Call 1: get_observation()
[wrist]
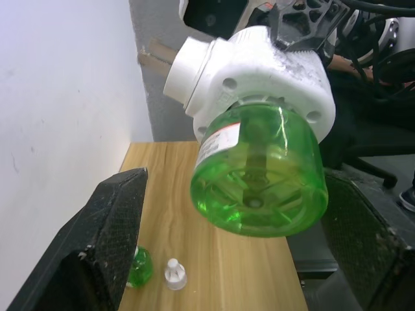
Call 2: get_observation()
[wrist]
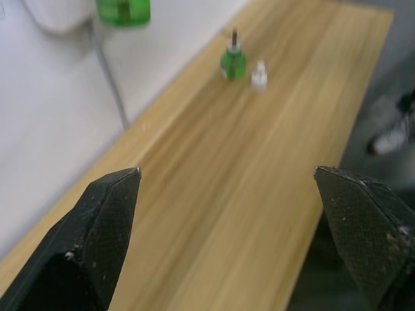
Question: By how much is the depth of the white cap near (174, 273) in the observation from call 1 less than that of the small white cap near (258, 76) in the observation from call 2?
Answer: 12.5 centimetres

